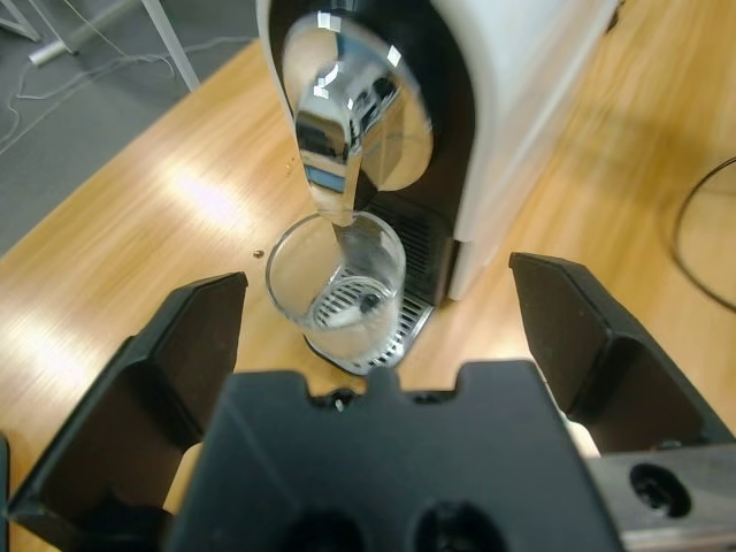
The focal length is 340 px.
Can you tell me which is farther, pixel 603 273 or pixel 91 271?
pixel 91 271

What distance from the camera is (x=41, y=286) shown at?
0.319m

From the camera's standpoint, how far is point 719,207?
29.7 cm

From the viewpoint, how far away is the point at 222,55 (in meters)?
1.794

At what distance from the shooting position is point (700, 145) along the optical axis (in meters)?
0.328

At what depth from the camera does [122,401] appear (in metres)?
0.069

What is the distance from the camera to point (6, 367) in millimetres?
285

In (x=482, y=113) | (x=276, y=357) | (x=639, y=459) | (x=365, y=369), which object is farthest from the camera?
(x=276, y=357)

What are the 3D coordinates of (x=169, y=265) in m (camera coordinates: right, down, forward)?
(-0.191, -0.031, 0.317)

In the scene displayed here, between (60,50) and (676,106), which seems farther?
(60,50)

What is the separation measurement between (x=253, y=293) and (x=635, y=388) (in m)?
0.279

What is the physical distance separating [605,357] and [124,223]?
415 mm

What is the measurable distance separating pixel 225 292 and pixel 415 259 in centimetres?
13.2

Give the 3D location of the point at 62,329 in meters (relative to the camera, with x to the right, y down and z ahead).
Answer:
(-0.276, 0.028, 0.297)

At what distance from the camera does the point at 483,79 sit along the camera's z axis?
10.3 cm

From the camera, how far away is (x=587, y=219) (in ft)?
0.993

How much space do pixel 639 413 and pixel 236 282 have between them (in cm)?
11.3
